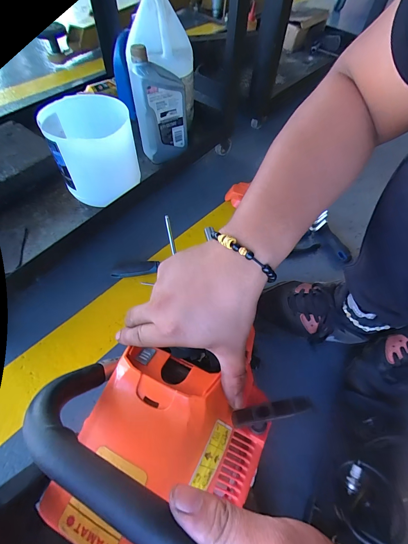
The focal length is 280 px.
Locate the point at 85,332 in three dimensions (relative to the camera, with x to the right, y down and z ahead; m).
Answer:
(-0.217, 0.111, 0.507)

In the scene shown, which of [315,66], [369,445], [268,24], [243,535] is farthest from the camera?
[315,66]

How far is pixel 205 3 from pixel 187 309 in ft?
6.403

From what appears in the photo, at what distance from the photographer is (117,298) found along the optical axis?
1.817ft

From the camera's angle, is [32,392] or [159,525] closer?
[159,525]

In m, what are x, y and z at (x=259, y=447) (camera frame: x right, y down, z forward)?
(0.058, 0.185, 0.291)

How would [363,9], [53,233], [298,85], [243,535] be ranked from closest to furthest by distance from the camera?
[243,535]
[53,233]
[298,85]
[363,9]

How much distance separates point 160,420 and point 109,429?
0.047 meters

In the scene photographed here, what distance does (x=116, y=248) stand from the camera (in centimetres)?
56.1

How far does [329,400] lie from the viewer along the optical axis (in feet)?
1.489

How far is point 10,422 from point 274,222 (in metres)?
0.491

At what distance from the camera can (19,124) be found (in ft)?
2.231

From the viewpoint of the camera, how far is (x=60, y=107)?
1.737 ft

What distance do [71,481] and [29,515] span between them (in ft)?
0.283

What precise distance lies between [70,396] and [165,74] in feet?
2.010

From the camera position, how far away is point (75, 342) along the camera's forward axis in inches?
19.46

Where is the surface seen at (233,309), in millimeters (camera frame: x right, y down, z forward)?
(25, 31, 233)

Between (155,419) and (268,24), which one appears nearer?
(155,419)

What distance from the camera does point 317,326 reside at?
0.476 metres

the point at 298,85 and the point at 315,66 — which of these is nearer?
the point at 298,85

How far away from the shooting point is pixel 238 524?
145mm

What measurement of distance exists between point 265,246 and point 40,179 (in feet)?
1.946

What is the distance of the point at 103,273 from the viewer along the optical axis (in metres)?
0.560
